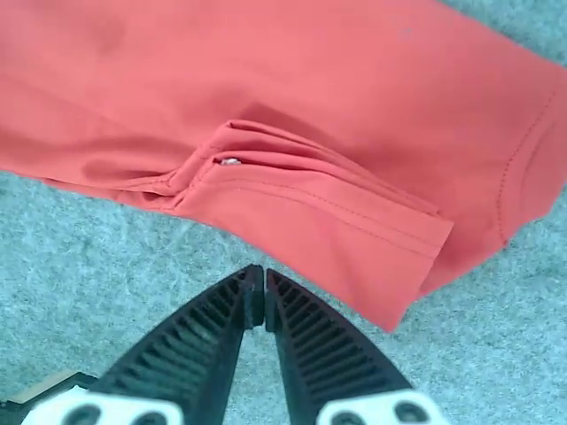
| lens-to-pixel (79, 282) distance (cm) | 22.4 |
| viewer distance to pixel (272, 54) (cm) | 17.0 |
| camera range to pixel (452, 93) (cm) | 16.8 |
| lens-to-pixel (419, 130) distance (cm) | 17.5 |
